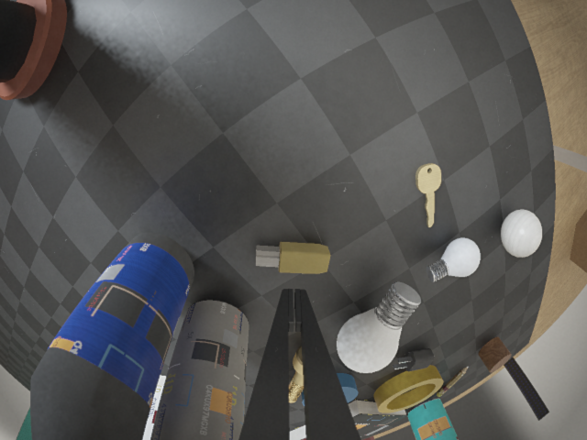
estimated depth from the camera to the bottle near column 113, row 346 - 7.3cm
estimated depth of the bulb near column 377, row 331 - 15.8cm
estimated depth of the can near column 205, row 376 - 11.5cm
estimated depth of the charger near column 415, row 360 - 22.3cm
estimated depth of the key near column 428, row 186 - 15.0cm
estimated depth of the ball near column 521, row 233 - 14.3cm
